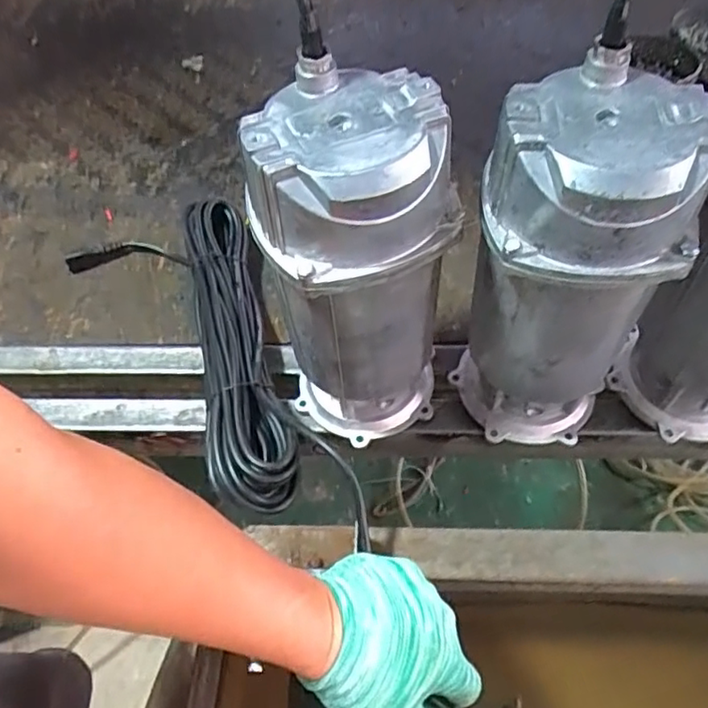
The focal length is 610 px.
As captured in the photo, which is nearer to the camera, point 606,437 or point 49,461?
point 49,461

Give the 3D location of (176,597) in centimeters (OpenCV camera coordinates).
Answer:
(-8.3, 11.4, 28.6)

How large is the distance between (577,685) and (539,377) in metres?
0.351

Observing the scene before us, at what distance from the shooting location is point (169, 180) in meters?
0.813

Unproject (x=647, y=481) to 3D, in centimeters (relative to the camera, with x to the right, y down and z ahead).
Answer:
(64.9, 28.1, 133.0)

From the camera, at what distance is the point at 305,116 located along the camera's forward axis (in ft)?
1.145

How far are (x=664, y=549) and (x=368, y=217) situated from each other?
1.235ft

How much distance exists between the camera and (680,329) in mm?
465

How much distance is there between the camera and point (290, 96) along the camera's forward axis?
0.357 m

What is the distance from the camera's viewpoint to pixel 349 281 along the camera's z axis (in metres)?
0.363

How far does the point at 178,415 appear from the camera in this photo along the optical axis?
1.926ft

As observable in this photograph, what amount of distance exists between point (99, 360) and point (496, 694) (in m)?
0.516

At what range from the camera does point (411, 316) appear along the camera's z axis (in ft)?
1.394

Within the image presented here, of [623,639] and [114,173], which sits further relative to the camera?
[114,173]

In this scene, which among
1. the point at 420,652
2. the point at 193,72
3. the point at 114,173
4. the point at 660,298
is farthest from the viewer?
the point at 193,72

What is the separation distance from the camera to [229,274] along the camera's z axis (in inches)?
24.43

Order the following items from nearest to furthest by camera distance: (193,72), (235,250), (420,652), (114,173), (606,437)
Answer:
1. (420,652)
2. (606,437)
3. (235,250)
4. (114,173)
5. (193,72)

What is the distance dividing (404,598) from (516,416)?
0.675 feet

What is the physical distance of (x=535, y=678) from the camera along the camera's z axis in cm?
60.0

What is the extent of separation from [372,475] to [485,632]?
76.8cm

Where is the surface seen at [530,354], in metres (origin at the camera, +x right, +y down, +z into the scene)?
(0.128, 0.000, 0.438)

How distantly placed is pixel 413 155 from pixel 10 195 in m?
0.679

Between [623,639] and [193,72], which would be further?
[193,72]
